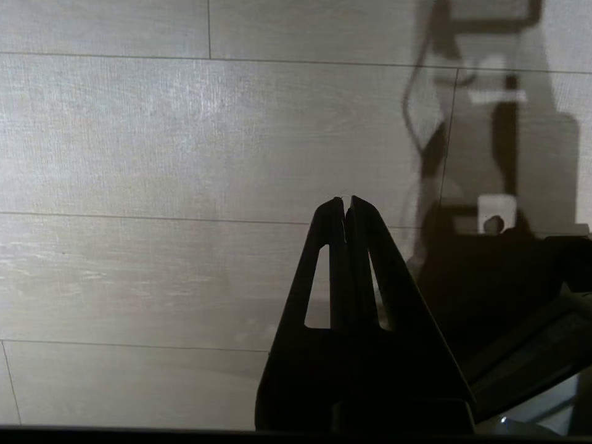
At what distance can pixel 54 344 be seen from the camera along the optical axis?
2.006 ft

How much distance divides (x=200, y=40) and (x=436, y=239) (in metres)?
0.381

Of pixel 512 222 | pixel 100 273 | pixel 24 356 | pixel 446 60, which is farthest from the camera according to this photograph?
pixel 24 356

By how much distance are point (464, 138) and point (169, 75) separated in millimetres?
362

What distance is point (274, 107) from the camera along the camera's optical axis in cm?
48.7

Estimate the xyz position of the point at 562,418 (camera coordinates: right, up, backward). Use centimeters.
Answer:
(21.1, -15.6, -30.7)

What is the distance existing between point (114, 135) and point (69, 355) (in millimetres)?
347

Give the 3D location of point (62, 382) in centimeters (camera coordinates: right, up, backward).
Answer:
(-36.3, -25.0, -63.3)

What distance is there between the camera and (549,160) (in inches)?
19.12

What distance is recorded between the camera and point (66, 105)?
502 mm

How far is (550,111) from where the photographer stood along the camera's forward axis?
1.538ft

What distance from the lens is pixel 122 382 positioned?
0.624 metres

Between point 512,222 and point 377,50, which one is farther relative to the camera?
point 512,222

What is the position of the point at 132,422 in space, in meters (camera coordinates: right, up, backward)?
(-0.262, -0.321, -0.647)

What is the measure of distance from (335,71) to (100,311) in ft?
1.515

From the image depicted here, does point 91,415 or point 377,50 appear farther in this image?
point 91,415

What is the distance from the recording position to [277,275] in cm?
55.2

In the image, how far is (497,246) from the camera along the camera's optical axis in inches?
20.55

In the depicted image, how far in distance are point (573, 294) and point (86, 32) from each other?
1.919 feet

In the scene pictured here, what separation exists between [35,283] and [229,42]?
43.0 cm

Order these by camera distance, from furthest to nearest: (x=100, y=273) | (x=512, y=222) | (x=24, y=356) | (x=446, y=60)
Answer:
(x=24, y=356) → (x=100, y=273) → (x=512, y=222) → (x=446, y=60)

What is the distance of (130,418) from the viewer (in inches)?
25.43

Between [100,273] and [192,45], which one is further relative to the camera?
[100,273]
